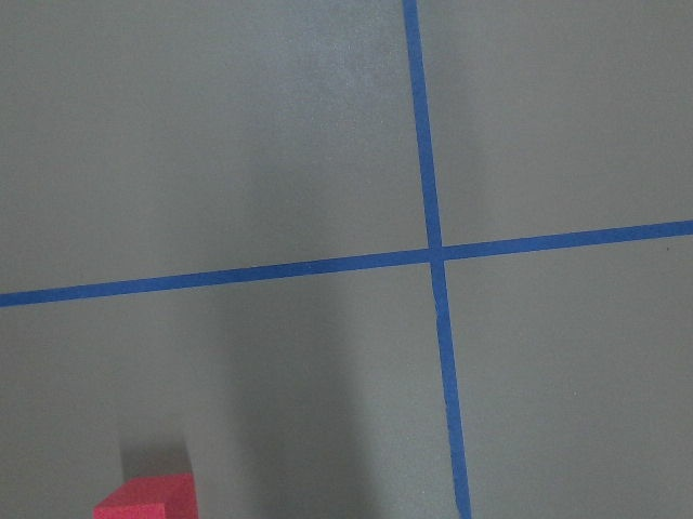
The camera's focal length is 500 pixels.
So how far away from us is the spot at (615, 422) in this picture?
It's 14.0 in away.
In this picture, how far from the camera is the spot at (64, 290)?
15.2 in.
I want to know how far the spot at (330, 275) is from the camera.
Depth: 14.6 in.
Give the depth of the spot at (637, 288) relative to the camera.
14.0 in from the camera.
How far is the spot at (599, 468) from me, looking through this camera?
Estimated at 14.0 in.
What's the distance to the spot at (586, 132) from the camera position?
Somewhere near 14.1 in.
Camera distance of the spot at (104, 105)?
Somewhere near 15.2 in.
